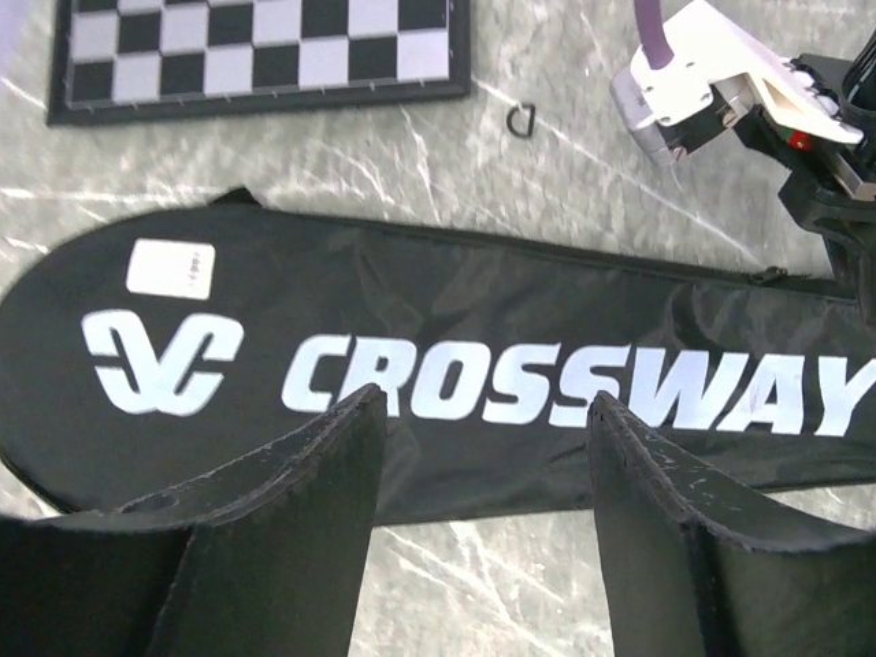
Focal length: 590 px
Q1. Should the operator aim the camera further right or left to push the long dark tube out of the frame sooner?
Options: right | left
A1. left

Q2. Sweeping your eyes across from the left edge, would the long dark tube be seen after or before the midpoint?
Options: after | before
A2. after

